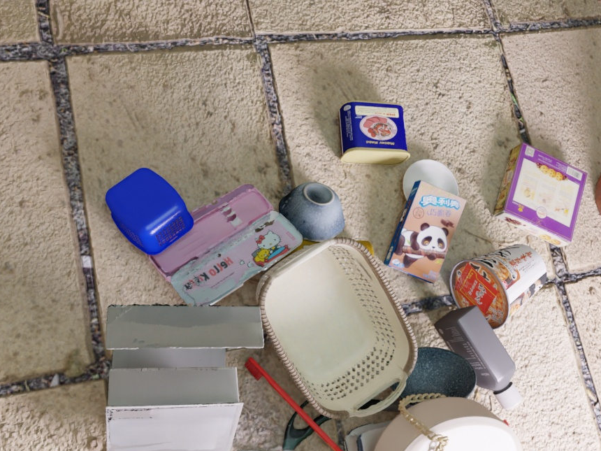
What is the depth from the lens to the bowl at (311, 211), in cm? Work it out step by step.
Edge pixels: (279, 211), (343, 211)
Physical span across the line of sight ≈ 10.1 cm
Span in the image = 343 - 279 = 64 px
Focal length ≈ 640 px
Depth = focal length * physical span / span in the image = 640 * 10.1 / 64 = 101.0 cm
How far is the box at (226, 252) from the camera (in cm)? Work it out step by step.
Edge pixels: (173, 287), (278, 212)
Physical span across the line of sight ≈ 19.3 cm
Span in the image = sqrt((278 - 173)^2 + (287 - 212)^2) = 129 px
Depth = focal length * physical span / span in the image = 640 * 19.3 / 129 = 95.8 cm
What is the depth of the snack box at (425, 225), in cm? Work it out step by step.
Edge pixels: (441, 189), (408, 274)
Physical span across the line of sight ≈ 15.1 cm
Span in the image = sqrt((441 - 408)^2 + (274 - 189)^2) = 91 px
Depth = focal length * physical span / span in the image = 640 * 15.1 / 91 = 106.2 cm
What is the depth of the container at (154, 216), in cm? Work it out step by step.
Edge pixels: (124, 178), (172, 243)
Physical span across the line of sight ≈ 11.8 cm
Span in the image = sqrt((172 - 124)^2 + (243 - 178)^2) = 81 px
Depth = focal length * physical span / span in the image = 640 * 11.8 / 81 = 93.2 cm
